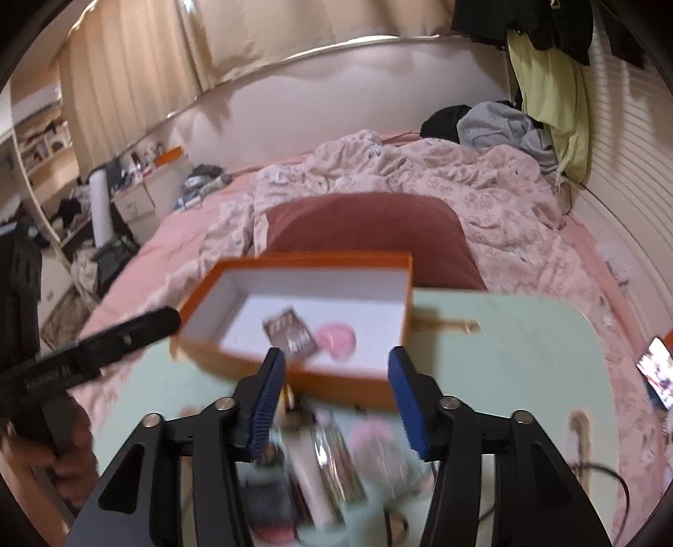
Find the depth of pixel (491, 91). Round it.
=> 31in.
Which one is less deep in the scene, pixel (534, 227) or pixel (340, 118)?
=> Pixel (534, 227).
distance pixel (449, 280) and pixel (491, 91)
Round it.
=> 47in.
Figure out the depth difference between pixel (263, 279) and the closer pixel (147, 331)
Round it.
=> 8in.
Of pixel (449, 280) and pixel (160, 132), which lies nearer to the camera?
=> Pixel (449, 280).
